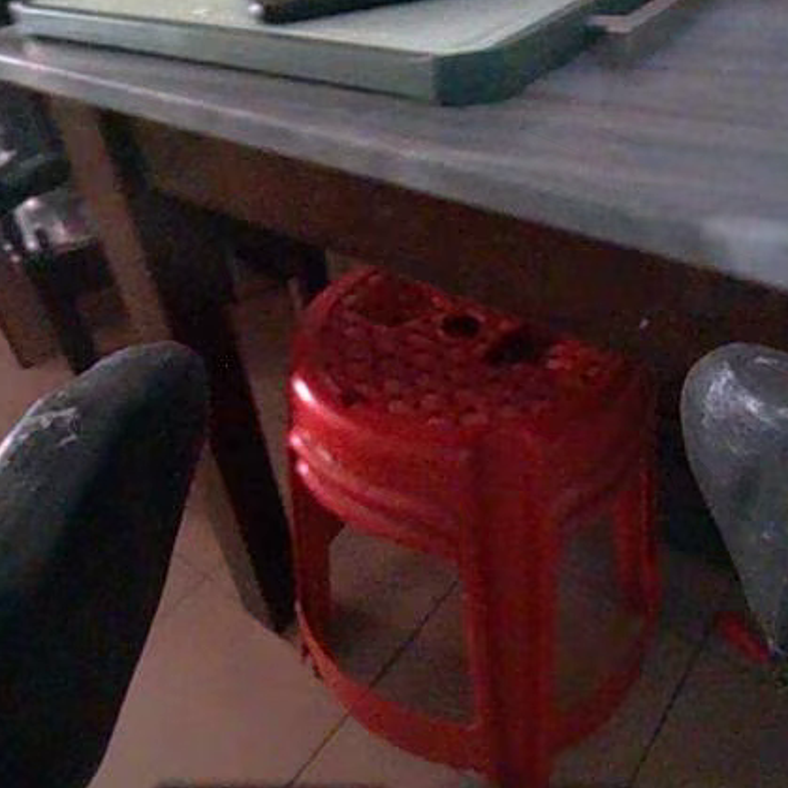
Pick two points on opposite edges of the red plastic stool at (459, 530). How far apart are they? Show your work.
True size ≈ 35.7 cm
Edge pixels: (296, 535), (652, 525)
Size in pixels = √((652 - 296)² + (535 - 525)²) = 356 px
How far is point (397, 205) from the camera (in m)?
0.377
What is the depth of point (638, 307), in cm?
30.6
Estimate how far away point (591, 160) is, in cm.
28.0
